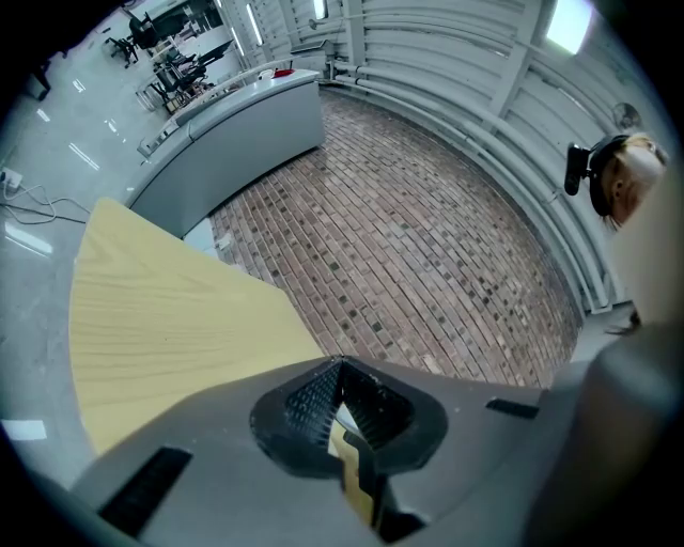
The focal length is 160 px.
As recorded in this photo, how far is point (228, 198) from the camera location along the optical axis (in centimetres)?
116.4

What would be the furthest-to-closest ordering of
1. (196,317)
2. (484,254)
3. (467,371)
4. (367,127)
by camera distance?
(367,127) → (484,254) → (467,371) → (196,317)

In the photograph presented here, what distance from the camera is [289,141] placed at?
100.1 centimetres

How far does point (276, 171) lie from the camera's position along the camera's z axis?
1187mm

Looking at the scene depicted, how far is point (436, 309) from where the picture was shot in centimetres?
77.0

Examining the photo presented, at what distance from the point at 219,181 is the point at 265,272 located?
32.48 inches

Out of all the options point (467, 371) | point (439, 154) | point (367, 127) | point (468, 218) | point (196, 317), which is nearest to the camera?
point (196, 317)

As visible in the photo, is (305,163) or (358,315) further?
(305,163)

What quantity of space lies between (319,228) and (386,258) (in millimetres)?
446

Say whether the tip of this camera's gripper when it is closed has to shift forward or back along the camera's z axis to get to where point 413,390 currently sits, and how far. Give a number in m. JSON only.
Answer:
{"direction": "back", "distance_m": 0.051}

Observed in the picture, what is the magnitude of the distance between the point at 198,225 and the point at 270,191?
27.75 inches

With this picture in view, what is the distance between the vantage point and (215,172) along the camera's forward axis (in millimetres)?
855

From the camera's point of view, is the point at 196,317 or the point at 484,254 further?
the point at 484,254

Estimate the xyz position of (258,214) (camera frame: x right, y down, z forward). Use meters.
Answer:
(-0.620, -0.440, 1.062)

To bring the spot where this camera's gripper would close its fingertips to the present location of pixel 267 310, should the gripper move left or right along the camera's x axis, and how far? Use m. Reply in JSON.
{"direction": "left", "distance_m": 0.213}

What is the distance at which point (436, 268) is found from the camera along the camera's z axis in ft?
2.720

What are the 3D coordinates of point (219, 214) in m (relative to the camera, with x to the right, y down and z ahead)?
(-1.038, -0.507, 1.120)

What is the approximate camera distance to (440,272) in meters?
0.820

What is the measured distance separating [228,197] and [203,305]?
133.0 cm

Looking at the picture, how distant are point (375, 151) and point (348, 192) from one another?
0.550m

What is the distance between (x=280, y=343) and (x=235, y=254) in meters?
0.904

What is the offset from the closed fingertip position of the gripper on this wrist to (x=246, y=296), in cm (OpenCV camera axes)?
(-23.9, 0.0, 24.1)

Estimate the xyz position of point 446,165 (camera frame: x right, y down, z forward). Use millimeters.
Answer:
(865, -918, 1064)

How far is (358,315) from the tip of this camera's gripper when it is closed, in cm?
71.4

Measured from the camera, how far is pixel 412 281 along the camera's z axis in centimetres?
82.3

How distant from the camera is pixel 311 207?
102.4 centimetres

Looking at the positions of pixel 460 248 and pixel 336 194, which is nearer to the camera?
pixel 460 248
